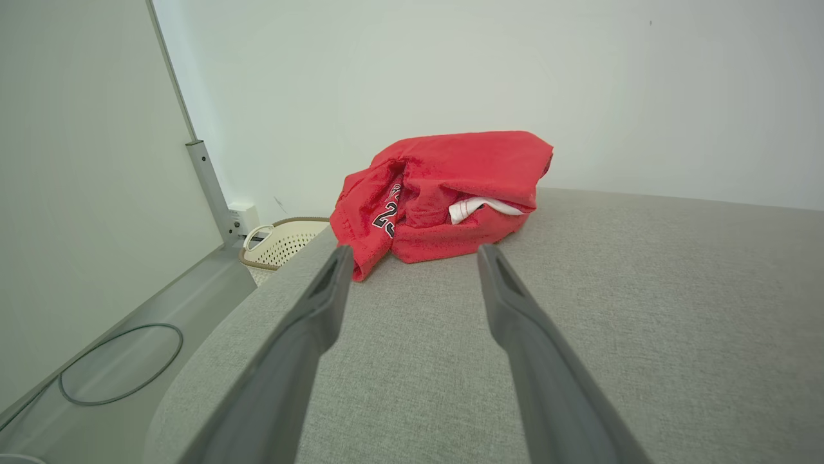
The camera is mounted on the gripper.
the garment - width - 13.1 centimetres
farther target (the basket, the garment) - the basket
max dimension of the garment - 21.4 centimetres
